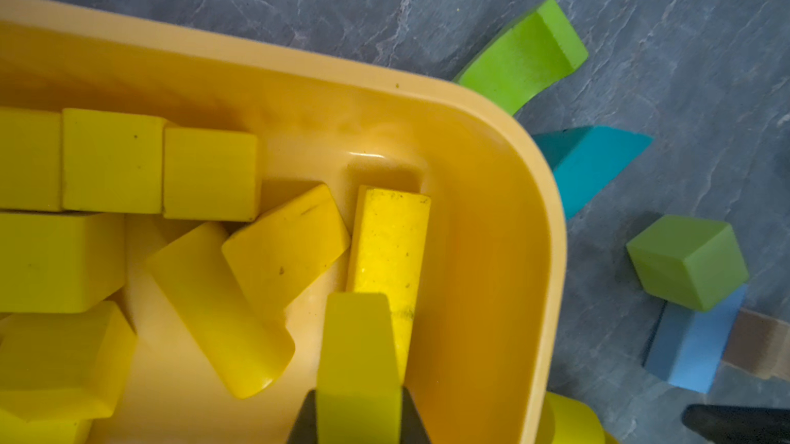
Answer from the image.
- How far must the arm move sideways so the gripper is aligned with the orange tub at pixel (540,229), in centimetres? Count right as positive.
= 5.7
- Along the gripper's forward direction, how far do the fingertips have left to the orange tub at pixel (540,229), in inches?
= 1.1
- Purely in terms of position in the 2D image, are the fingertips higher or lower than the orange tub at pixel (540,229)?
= lower
